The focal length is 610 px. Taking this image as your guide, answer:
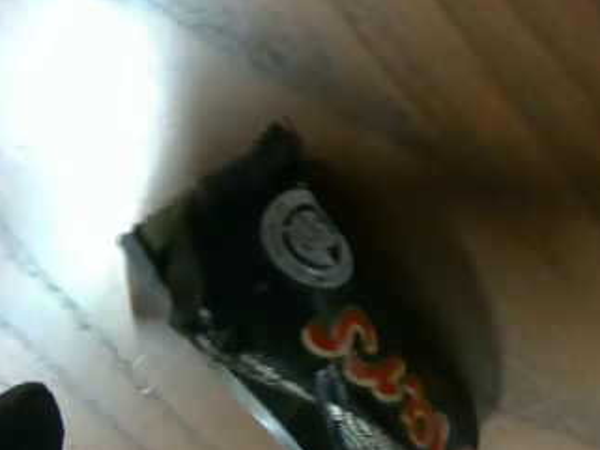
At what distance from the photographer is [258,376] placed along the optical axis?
8.8 centimetres

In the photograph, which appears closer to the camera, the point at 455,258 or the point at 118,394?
the point at 455,258

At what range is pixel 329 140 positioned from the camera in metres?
0.099

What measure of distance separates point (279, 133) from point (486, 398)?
0.067 m

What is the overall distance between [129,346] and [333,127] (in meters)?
0.059

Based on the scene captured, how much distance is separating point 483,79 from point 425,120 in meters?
0.011

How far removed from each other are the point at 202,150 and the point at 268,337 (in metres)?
0.035

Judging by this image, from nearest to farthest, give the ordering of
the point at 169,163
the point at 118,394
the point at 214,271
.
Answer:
the point at 214,271, the point at 169,163, the point at 118,394

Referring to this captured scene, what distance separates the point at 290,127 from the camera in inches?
3.88

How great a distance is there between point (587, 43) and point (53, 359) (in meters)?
0.112

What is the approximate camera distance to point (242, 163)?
9.2 centimetres

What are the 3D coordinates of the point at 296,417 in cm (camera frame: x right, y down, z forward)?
(0.0, 2.9, 9.3)

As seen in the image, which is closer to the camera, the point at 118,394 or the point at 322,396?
the point at 322,396

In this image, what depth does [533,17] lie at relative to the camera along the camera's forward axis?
0.087m

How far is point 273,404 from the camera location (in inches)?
3.61

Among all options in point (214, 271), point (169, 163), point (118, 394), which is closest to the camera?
point (214, 271)

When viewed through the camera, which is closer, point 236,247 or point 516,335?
point 236,247

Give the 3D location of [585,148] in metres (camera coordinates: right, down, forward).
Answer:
(0.047, -0.012, 0.095)

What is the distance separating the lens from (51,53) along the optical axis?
0.320 feet

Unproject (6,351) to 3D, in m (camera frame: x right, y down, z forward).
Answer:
(-0.057, 0.025, 0.124)

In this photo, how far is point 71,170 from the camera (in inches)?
4.17

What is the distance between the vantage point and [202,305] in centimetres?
8.1

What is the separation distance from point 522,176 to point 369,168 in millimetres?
26
